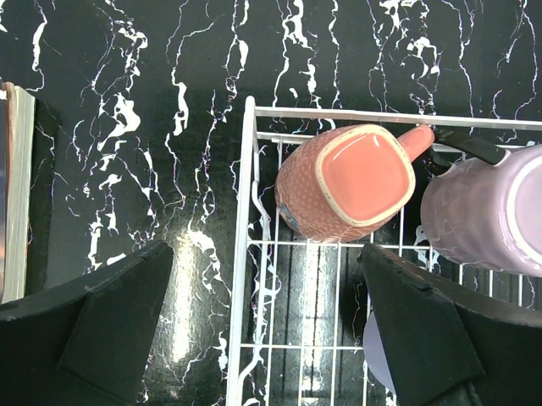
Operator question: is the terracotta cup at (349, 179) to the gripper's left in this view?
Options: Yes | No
No
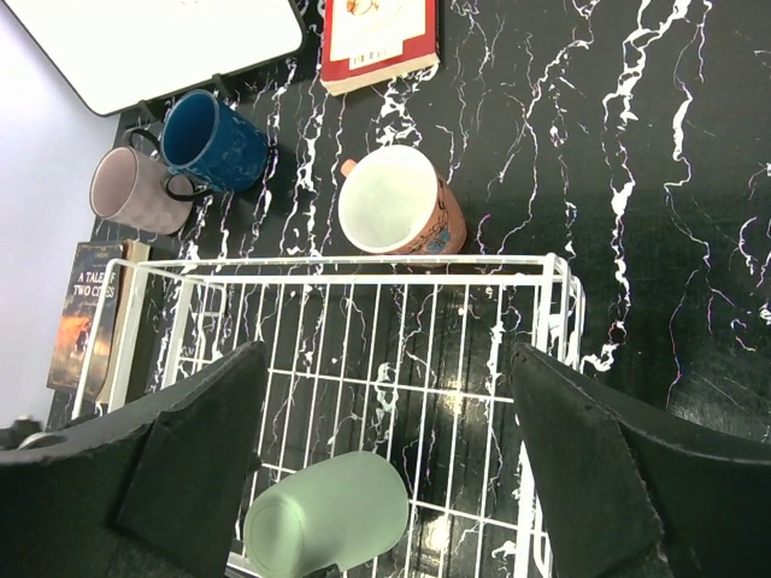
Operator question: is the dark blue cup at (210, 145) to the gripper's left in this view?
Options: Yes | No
Yes
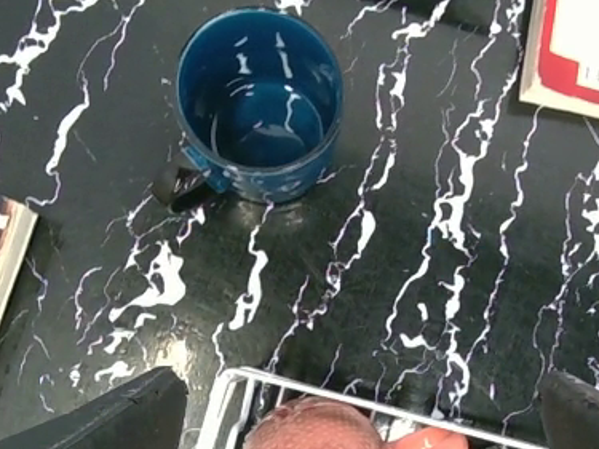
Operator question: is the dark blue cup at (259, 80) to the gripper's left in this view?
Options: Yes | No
Yes
